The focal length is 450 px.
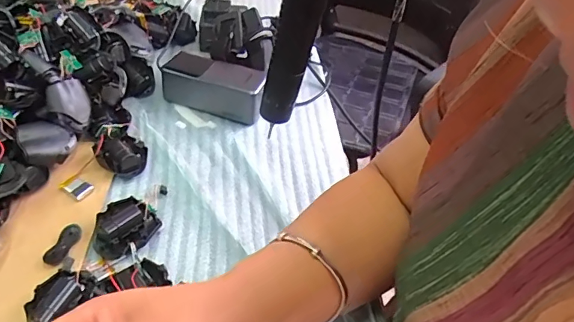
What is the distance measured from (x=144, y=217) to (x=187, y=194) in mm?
53

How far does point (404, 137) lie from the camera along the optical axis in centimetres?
40.4

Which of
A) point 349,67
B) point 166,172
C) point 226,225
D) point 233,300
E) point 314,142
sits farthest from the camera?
point 349,67

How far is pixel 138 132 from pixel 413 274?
1.151 feet

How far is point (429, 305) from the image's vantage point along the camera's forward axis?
259 millimetres

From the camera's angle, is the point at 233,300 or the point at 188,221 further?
the point at 188,221

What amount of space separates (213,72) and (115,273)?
0.27m

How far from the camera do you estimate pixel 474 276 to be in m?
0.24

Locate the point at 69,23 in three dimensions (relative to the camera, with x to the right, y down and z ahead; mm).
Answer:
(-263, -167, 511)

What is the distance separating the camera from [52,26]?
0.51m

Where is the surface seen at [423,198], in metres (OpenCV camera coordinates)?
(0.083, 0.023, 0.295)

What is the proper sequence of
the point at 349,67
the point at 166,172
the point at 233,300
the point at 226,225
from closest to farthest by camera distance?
the point at 233,300 → the point at 226,225 → the point at 166,172 → the point at 349,67

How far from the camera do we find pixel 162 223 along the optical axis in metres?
0.42

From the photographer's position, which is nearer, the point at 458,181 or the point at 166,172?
the point at 458,181

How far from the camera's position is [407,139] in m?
0.40

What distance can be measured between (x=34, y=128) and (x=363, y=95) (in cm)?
84.5

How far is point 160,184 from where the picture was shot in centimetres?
46.3

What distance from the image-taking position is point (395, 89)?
117.4 cm

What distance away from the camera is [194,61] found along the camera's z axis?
559mm

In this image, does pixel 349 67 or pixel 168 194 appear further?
pixel 349 67

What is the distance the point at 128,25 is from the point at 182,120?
6.24 inches

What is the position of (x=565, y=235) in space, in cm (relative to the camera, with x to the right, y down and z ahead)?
(11.4, 3.0, 20.3)

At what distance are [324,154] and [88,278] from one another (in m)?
0.28
